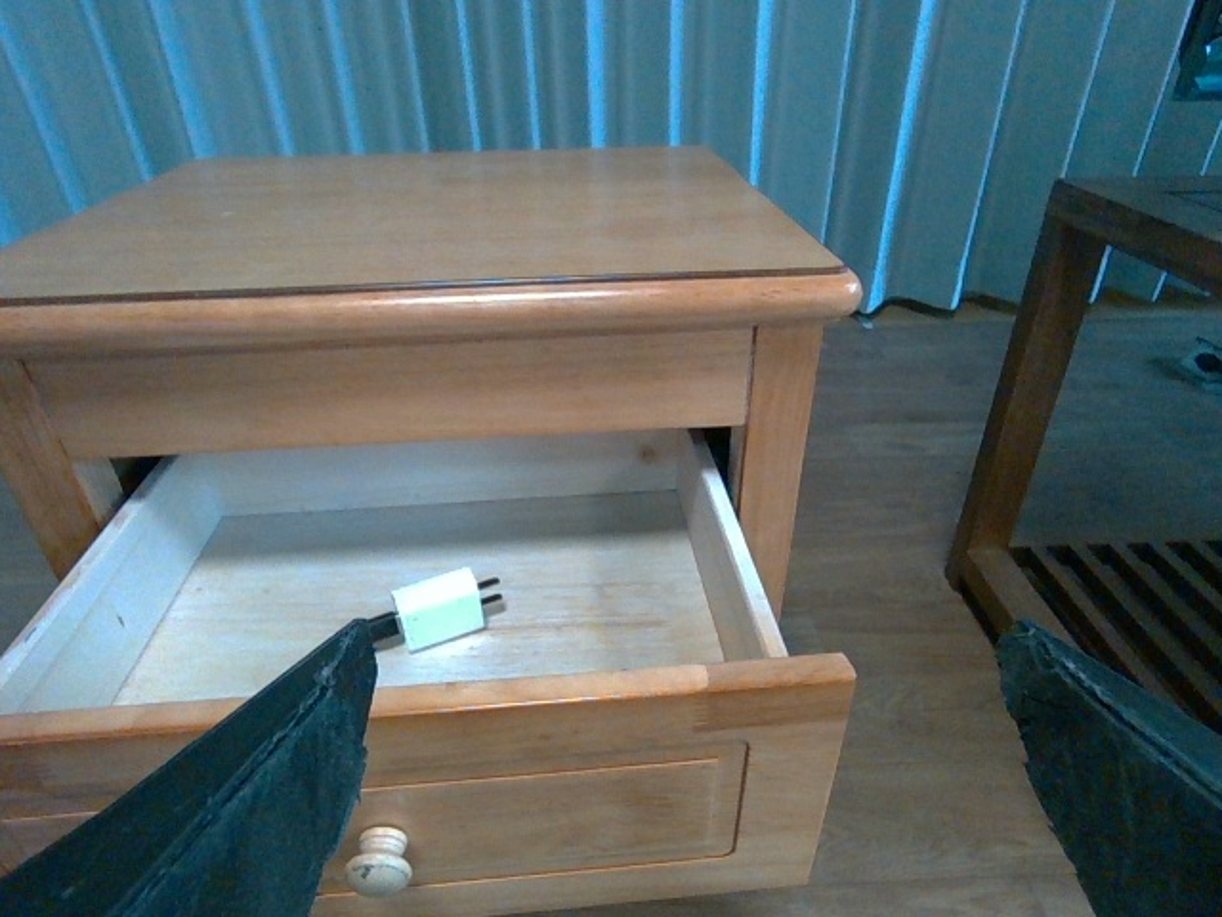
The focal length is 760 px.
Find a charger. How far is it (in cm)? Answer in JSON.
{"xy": [436, 608], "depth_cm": 43.7}
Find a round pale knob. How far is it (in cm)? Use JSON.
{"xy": [379, 866], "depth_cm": 28.8}
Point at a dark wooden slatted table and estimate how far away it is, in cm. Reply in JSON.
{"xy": [1033, 363], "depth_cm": 79.4}
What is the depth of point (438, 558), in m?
0.507
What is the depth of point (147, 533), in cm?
44.2
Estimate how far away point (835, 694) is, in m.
0.285
